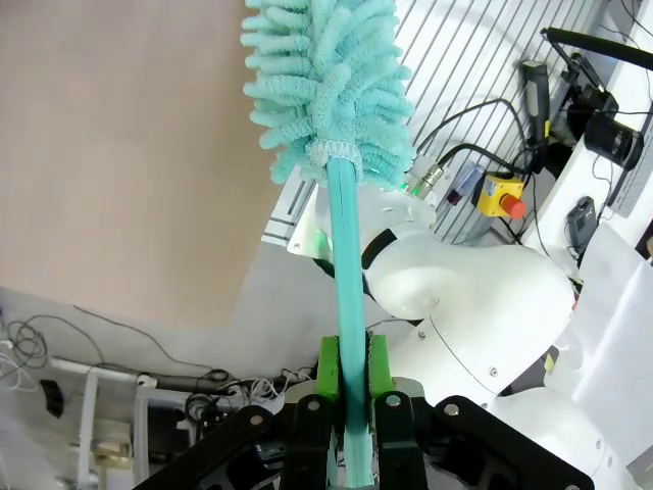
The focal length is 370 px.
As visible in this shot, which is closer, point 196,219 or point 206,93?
point 206,93

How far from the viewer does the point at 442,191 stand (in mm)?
650

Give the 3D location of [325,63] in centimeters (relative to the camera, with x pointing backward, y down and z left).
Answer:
(-12.2, -6.7, 0.1)

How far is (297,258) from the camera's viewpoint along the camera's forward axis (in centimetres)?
155.7

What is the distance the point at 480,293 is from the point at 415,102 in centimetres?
36.3

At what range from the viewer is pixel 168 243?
0.413m

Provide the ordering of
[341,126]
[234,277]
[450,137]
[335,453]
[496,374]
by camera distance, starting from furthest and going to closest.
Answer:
[450,137]
[234,277]
[496,374]
[341,126]
[335,453]

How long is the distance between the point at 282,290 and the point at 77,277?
1246mm

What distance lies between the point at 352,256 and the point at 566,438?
1.037ft

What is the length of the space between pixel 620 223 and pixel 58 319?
2.136 meters

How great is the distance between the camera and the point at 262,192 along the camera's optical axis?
16.36 inches

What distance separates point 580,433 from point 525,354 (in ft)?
0.380

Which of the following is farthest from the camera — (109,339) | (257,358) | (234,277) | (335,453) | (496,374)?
(257,358)

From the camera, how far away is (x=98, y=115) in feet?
1.005

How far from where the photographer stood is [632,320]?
504mm

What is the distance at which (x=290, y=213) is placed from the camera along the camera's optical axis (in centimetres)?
60.0

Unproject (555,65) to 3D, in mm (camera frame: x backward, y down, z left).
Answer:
(-577, -369, -450)

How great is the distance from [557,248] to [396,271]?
523 millimetres

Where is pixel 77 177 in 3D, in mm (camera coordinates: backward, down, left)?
(-331, -80, 274)

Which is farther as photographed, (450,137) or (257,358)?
(257,358)

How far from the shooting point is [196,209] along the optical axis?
1.316 ft

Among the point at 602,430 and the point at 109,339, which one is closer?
the point at 602,430

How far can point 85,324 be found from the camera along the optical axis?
4.710ft
